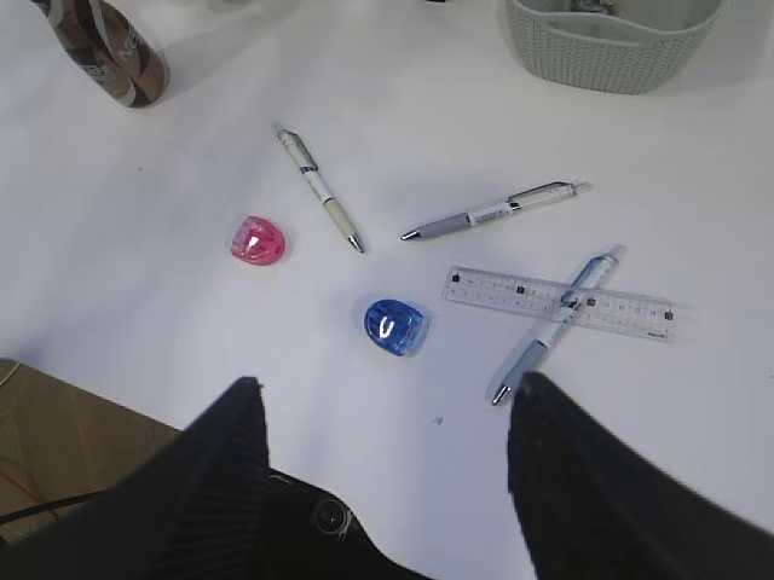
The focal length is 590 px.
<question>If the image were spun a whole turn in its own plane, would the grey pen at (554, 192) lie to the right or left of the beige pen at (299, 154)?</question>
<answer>right</answer>
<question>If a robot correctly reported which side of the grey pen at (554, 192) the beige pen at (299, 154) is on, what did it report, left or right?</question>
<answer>left</answer>
